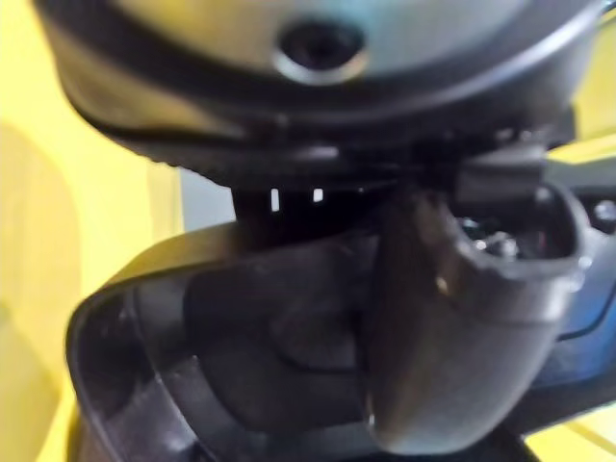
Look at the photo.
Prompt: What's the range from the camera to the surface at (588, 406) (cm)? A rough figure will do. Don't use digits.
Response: Fourteen centimetres.

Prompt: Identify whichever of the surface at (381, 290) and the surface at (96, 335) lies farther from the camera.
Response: The surface at (96, 335).

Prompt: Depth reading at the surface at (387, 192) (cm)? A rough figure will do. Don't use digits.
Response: Seven centimetres.

